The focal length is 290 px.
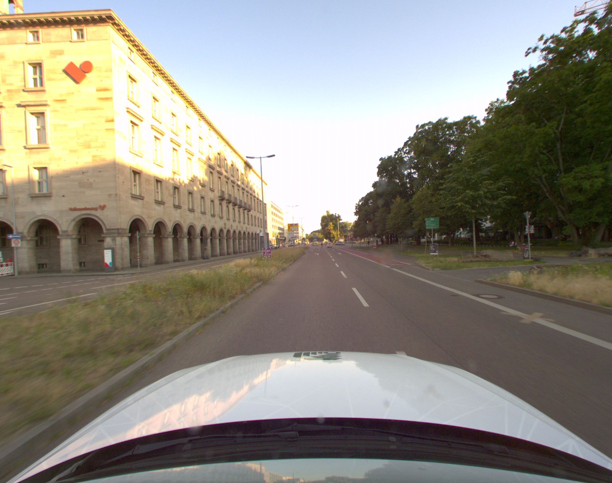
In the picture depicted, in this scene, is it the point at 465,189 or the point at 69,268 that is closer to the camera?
the point at 465,189

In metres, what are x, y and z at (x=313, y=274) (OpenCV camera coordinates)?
(0.37, 1.65, 14.52)

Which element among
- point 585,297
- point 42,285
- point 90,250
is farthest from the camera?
point 90,250

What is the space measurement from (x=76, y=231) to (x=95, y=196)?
338cm

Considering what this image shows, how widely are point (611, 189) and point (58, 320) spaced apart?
2557 centimetres

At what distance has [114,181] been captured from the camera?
2336 centimetres

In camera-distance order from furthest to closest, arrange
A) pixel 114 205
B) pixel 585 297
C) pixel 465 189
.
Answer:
pixel 114 205
pixel 465 189
pixel 585 297

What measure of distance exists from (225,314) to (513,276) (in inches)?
356

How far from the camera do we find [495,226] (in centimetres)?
2643

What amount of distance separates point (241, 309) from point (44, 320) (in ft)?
12.0

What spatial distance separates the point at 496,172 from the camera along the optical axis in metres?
20.2

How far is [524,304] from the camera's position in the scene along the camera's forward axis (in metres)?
6.75

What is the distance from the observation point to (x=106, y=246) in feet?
76.7

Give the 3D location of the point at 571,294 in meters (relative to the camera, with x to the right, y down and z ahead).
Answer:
(6.62, 1.30, 7.02)

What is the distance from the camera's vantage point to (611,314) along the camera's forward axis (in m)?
5.73

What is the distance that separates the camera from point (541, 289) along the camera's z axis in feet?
26.4

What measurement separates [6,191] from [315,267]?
2558cm

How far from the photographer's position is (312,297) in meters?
8.35

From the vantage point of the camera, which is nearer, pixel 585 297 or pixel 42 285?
pixel 585 297

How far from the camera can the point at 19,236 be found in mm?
23275

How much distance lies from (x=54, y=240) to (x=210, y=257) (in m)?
18.0

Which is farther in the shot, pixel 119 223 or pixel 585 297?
pixel 119 223

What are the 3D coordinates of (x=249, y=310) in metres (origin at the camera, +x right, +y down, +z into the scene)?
(-1.31, 1.60, 6.78)
